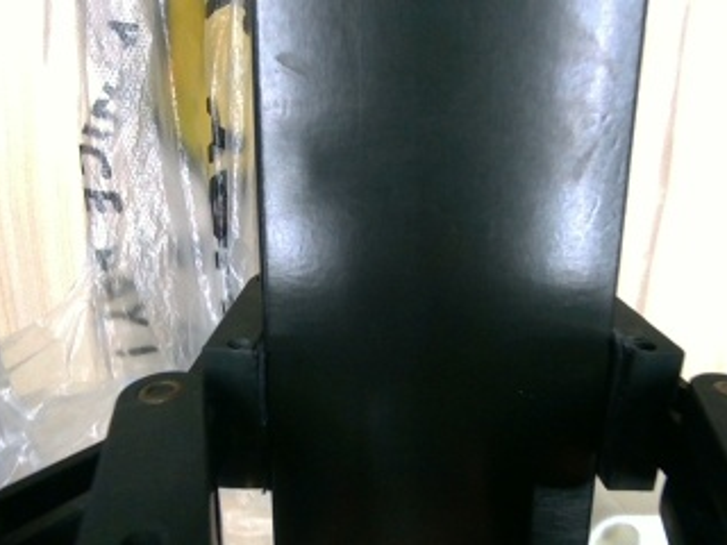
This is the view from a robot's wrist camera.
depth reading for the dark box near (453,205) (centimeters):
7.1
larger camera distance point (189,241) or point (357,337):
point (189,241)
range to point (103,255) (centimeters):
18.2
Euclidean the dark box near (453,205)–point (148,273) (centimeters):
15.0
point (430,484) observed depth (centimeters):
7.9
point (42,126) to point (460,39) straight line (centimeters):
19.2
